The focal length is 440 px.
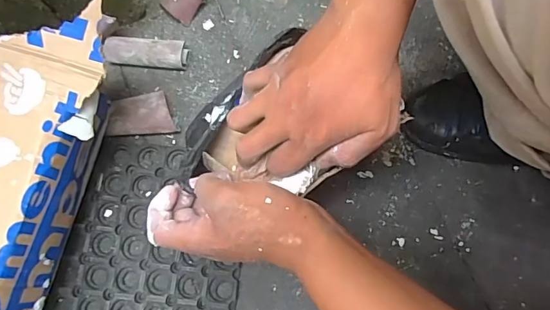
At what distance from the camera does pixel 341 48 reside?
0.313 meters

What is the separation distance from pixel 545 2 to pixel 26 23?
535 millimetres

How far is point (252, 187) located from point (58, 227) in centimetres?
25.8

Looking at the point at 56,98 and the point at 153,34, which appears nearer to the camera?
the point at 56,98

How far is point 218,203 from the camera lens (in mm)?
300

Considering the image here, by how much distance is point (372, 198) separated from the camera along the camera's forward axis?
0.539 meters

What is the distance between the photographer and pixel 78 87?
416mm

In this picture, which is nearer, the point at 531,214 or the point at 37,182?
the point at 37,182

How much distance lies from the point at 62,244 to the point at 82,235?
0.174ft

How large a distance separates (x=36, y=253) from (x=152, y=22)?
327mm

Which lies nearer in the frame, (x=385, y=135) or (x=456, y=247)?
(x=385, y=135)

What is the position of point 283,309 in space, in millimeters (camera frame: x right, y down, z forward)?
(10, 176, 509)

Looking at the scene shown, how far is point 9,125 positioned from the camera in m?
0.415

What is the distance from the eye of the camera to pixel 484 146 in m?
0.498

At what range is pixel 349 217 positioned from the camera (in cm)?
53.3

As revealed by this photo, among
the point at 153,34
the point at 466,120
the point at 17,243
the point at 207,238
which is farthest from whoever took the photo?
the point at 153,34

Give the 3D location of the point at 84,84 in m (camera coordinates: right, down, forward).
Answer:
(-0.179, -0.067, 0.417)

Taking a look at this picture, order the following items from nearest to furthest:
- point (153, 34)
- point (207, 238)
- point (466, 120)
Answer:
point (207, 238) → point (466, 120) → point (153, 34)

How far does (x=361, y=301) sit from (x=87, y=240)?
36.5cm

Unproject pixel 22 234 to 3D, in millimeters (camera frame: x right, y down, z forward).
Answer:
(-229, 72, 404)

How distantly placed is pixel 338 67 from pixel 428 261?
1.007 feet

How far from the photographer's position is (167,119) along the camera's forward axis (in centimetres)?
54.2

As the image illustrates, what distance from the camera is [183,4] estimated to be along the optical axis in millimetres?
576
